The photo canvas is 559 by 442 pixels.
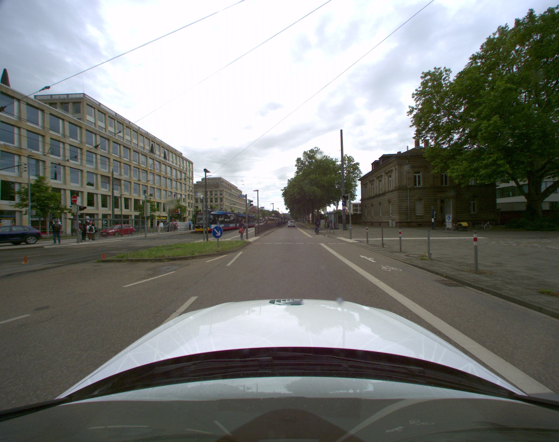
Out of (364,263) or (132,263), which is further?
(132,263)

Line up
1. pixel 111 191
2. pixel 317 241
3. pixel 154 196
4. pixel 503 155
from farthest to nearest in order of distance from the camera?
pixel 154 196, pixel 111 191, pixel 503 155, pixel 317 241

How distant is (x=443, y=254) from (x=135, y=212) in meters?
57.3

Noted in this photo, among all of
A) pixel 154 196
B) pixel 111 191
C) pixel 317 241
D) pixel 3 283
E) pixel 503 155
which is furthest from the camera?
pixel 154 196

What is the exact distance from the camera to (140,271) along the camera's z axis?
6.65 meters

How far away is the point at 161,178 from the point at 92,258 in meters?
57.0

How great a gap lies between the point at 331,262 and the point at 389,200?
2836 centimetres

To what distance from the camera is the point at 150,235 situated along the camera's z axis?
2437 centimetres

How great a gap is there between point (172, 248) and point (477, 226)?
97.7 feet

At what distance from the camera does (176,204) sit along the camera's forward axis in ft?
215

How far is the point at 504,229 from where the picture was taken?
22413 mm

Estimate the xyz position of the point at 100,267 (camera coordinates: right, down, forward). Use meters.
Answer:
(-6.36, 1.62, 7.26)

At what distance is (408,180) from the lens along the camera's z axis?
28.8 meters

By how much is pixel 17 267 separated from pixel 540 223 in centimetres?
3745

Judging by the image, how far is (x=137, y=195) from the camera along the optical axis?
49.7 meters

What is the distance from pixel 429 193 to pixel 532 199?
9.25m

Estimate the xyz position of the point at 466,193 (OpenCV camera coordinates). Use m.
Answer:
(24.86, -3.58, 28.37)

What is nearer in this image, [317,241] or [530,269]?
[530,269]

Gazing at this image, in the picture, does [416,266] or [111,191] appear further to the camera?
[111,191]

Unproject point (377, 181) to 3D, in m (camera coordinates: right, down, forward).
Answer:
(16.38, -6.58, 36.50)

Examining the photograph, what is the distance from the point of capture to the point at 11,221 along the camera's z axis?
2250 cm

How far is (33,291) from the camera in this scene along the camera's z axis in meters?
4.79

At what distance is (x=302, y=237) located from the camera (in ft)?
59.3
